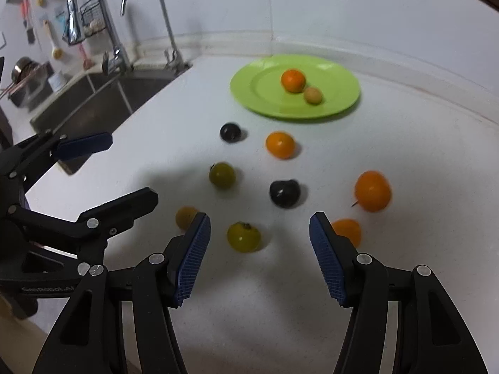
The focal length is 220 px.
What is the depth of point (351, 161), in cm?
24.8
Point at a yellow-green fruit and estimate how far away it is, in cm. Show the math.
Location: (243, 236)
Edge pixels: (226, 237), (262, 237)
Size in pixels = 262 - 226 = 36 px
Real size: about 3.1 cm
Depth = focal length * real size / size in pixels = 220 * 3.1 / 36 = 18.9 cm
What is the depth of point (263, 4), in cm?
38.8
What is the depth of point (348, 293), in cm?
6.2
